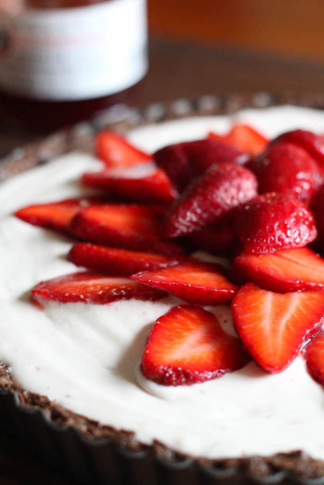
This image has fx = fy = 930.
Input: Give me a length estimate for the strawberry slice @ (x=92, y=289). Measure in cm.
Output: around 3.5 centimeters
